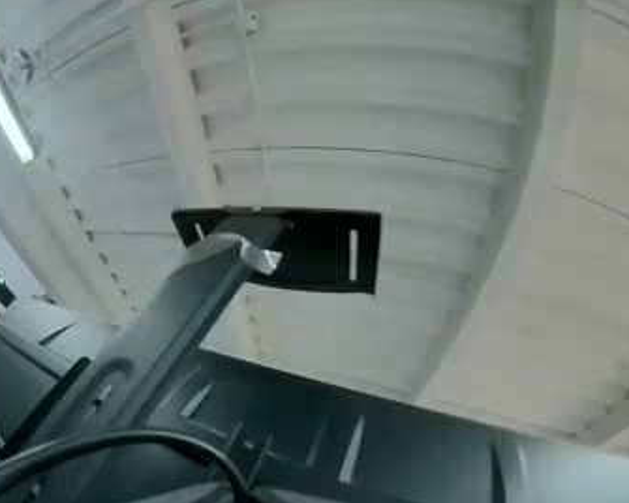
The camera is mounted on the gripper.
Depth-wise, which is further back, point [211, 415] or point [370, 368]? Point [370, 368].
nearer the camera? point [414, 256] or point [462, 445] Point [462, 445].
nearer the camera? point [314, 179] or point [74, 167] Point [314, 179].
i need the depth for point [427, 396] 1.98 m.
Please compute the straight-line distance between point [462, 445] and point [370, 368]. 2.19 m.
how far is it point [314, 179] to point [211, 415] 1.40 m.
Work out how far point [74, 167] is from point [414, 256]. 2.47 m.
